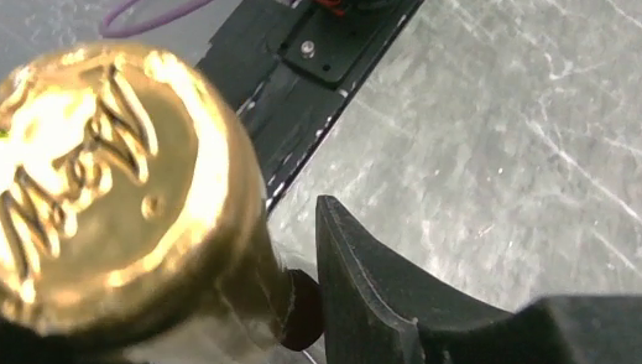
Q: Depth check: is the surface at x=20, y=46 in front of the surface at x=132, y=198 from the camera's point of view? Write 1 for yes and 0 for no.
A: 0
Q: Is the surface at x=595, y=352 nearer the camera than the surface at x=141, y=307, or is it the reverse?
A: the surface at x=595, y=352
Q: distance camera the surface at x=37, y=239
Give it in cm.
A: roughly 6.5 cm
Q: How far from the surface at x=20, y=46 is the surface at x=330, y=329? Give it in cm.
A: roughly 44.2 cm
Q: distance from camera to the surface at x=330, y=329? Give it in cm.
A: roughly 11.0 cm
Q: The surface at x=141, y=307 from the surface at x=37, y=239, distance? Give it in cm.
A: roughly 1.6 cm
